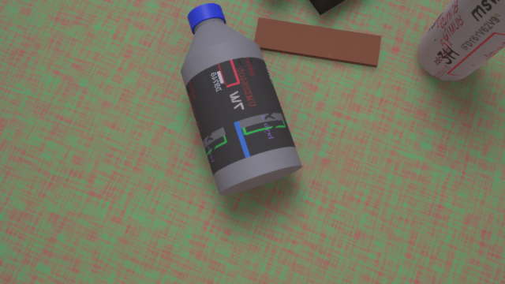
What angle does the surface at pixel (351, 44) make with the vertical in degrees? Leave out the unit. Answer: 90
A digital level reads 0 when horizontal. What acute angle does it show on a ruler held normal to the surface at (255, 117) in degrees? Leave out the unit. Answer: 73
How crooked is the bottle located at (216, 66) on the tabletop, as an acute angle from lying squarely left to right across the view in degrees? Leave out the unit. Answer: 72
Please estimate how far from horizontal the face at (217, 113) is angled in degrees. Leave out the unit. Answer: 28
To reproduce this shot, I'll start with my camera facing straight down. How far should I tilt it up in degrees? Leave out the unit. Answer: 12
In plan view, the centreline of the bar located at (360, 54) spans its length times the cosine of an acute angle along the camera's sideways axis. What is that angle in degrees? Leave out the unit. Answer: 10
